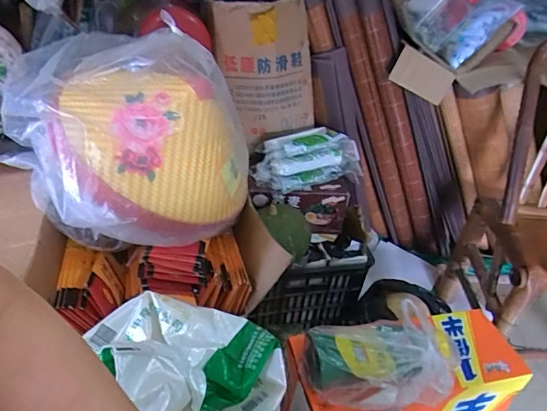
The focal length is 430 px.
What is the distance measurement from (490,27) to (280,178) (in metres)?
0.792

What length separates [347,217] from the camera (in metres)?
1.201

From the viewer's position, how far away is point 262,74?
41.74 inches

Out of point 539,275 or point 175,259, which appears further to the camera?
point 539,275

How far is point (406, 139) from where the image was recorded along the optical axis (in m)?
1.357

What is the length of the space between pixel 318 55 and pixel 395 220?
0.688 metres

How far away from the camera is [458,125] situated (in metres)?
1.335

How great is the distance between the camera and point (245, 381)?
1.911ft

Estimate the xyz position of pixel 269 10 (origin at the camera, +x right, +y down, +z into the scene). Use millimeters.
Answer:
(-10, -444, 986)

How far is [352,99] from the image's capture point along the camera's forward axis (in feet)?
3.986

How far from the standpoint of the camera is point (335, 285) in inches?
43.43

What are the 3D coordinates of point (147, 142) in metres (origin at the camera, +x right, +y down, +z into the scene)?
(-0.218, -0.109, 0.747)

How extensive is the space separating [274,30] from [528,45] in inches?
43.06

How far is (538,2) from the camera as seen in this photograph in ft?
4.707

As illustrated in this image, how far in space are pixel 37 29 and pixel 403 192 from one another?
1.215 meters

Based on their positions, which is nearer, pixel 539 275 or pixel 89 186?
pixel 89 186

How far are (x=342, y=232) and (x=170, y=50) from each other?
669 mm

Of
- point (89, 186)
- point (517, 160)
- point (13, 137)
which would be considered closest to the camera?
point (89, 186)

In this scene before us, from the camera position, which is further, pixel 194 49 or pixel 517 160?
pixel 517 160

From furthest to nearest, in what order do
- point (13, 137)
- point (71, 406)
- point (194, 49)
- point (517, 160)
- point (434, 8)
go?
point (434, 8) → point (517, 160) → point (194, 49) → point (13, 137) → point (71, 406)

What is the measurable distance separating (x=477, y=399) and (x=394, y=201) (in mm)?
781

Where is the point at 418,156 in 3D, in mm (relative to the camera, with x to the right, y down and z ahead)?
(460, -155, 1370)

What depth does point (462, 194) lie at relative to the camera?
146.7cm
